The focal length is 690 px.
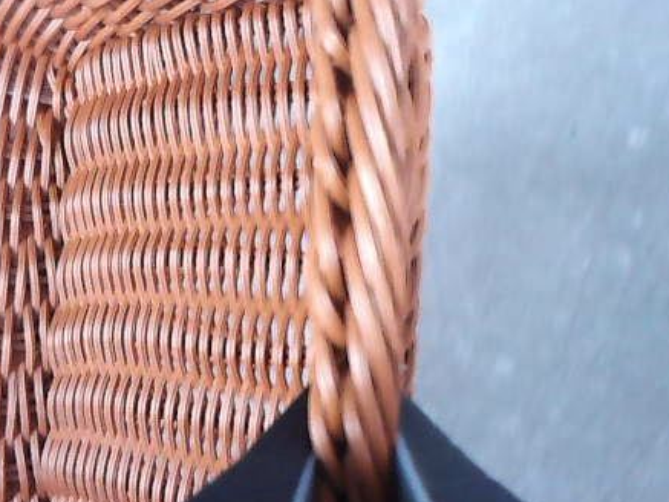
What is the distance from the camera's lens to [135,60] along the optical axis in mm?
230

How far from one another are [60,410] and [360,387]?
17.1 centimetres

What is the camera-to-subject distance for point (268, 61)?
8.02 inches

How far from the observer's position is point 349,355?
9.3 cm

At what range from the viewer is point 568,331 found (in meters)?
0.414

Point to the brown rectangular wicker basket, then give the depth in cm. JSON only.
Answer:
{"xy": [164, 205], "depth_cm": 21.6}

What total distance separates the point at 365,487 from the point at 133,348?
14.1 centimetres

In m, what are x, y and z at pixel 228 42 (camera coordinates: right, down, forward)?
(-0.032, -0.063, 0.210)

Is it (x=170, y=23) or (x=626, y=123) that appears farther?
(x=626, y=123)

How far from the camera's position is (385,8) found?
0.097m

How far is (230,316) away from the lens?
196mm

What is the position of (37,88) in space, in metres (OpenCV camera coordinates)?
(-0.099, -0.054, 0.237)

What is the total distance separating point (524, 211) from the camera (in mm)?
453

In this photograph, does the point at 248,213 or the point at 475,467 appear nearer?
the point at 475,467

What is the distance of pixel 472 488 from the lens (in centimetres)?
9.0

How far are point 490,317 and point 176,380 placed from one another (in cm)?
26.7

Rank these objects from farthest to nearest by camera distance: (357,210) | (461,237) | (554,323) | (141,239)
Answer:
(461,237) > (554,323) > (141,239) > (357,210)

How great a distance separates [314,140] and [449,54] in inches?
17.65
